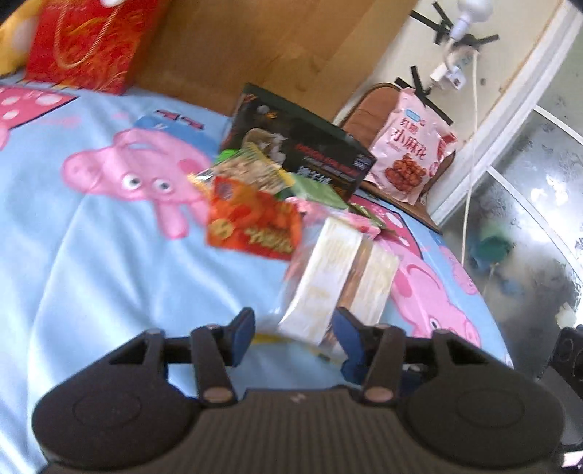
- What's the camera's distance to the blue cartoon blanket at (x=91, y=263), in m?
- 0.124 metres or so.
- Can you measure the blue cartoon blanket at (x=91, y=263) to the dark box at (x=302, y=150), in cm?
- They're about 26.1 centimetres apart.
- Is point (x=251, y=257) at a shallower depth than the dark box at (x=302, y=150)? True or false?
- true
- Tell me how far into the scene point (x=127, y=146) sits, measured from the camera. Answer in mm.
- It's roughly 210 millimetres from the lens.
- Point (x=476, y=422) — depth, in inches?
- Roughly 1.7 inches.
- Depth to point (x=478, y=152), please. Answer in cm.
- Somewhere near 61.1 centimetres.
